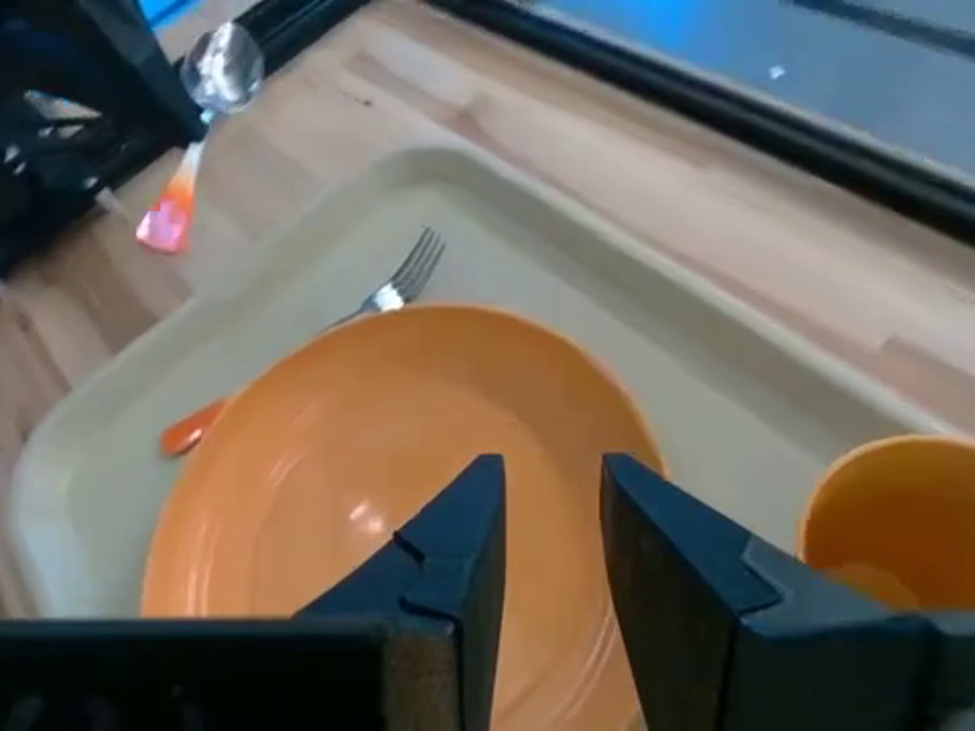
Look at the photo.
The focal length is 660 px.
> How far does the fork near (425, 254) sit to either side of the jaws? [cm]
Left by 5.7cm
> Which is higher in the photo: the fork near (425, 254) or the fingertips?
The fork near (425, 254)
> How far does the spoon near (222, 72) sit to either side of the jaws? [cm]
Left by 13.5cm
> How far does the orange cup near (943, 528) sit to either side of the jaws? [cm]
Right by 14.3cm
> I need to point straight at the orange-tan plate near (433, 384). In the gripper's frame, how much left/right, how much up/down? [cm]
Left by 4.6cm, down by 7.9cm
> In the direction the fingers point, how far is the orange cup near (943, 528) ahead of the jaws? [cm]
9.7cm
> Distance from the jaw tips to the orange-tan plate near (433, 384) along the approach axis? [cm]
23.7cm
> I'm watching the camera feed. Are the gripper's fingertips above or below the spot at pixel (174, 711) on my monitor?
Above
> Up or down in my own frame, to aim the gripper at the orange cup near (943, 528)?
Down
